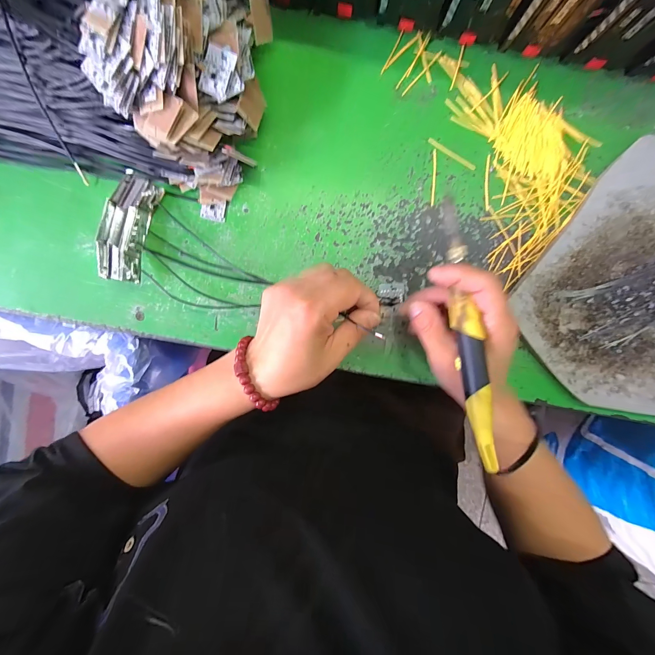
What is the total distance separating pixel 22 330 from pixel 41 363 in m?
0.12

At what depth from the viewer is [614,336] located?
0.30m

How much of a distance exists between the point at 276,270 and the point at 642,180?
35.7cm

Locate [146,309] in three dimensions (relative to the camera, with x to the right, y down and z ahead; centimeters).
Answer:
(-18.5, -1.9, 31.1)

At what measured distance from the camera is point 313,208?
0.30 m

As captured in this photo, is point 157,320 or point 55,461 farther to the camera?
point 157,320

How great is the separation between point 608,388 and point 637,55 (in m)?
0.29

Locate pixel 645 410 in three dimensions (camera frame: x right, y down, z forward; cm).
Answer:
(30.7, 7.9, 30.1)

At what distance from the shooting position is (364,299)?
0.750 ft

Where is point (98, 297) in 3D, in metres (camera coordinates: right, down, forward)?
(-0.234, -0.031, 0.309)

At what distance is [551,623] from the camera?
0.627 ft

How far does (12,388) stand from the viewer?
78.6 centimetres

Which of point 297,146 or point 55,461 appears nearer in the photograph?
point 55,461

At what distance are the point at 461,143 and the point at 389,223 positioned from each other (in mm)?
104

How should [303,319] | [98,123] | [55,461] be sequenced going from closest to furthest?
[303,319], [55,461], [98,123]

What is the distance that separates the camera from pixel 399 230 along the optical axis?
301 millimetres

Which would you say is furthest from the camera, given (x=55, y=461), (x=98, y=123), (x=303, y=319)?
(x=98, y=123)

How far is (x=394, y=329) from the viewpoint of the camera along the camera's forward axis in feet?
1.02

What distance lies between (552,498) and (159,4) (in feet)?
1.60

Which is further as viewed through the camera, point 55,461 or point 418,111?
point 418,111

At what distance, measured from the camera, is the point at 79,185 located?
0.30m

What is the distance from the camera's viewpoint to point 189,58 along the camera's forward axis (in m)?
0.23

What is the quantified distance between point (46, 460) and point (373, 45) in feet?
1.51
